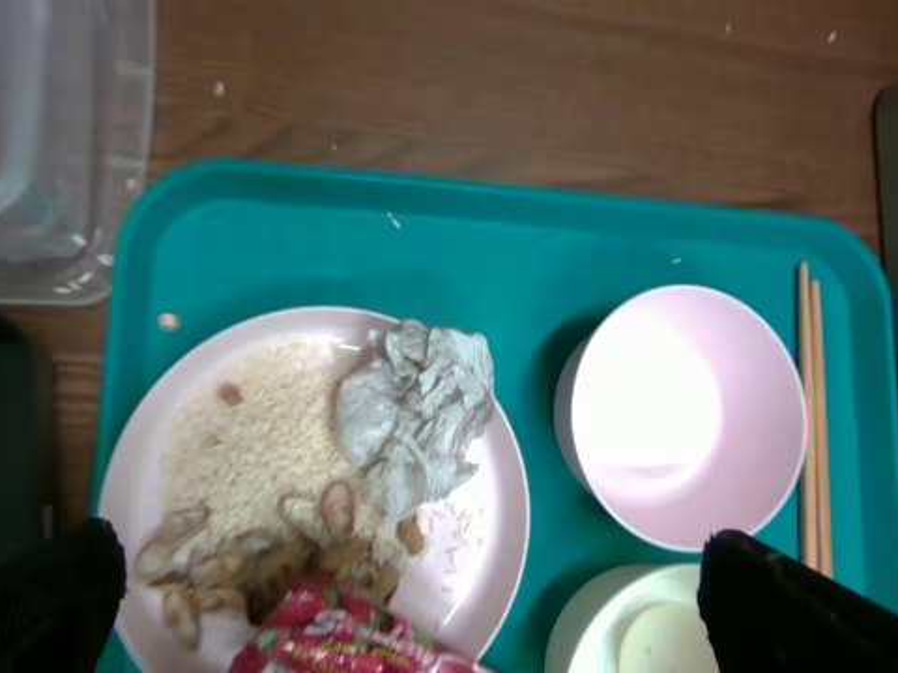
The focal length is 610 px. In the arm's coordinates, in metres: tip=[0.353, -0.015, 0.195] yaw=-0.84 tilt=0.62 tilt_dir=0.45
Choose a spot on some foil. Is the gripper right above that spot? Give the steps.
Foil: at (416, 400)
Spot straight below the gripper: (331, 468)
Error right in the picture: about 0.030 m
Error up in the picture: about 0.029 m
Picture right, in the arm's axes = (cos(yaw), sin(yaw)) = (cos(-0.84), sin(-0.84)) = (0.667, -0.745)
Picture up, in the arm's axes = (-sin(yaw), cos(yaw)) = (0.745, 0.667)
Move = error right * picture right + error up * picture up = 0.030 * (0.667, -0.745) + 0.029 * (0.745, 0.667) = (0.042, -0.003) m
Target = tip + move = (0.353, -0.015) + (0.042, -0.003) = (0.395, -0.018) m
Length of the move = sqrt(0.042^2 + (-0.003)^2) = 0.042 m
Lined up (within 0.02 m)? 0.042 >= 0.02, so no
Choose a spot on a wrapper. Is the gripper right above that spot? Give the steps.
Wrapper: at (347, 638)
Spot straight below the gripper: (331, 468)
Error right in the picture: about 0.006 m
Error up in the picture: about -0.064 m
Picture right, in the arm's axes = (cos(yaw), sin(yaw)) = (cos(-0.84), sin(-0.84)) = (0.667, -0.745)
Picture up, in the arm's axes = (-sin(yaw), cos(yaw)) = (0.745, 0.667)
Move = error right * picture right + error up * picture up = 0.006 * (0.667, -0.745) + (-0.064) * (0.745, 0.667) = (-0.044, -0.047) m
Target = tip + move = (0.353, -0.015) + (-0.044, -0.047) = (0.309, -0.062) m
Length of the move = sqrt((-0.044)^2 + (-0.047)^2) = 0.064 m
Lined up (within 0.02 m)? 0.064 >= 0.02, so no
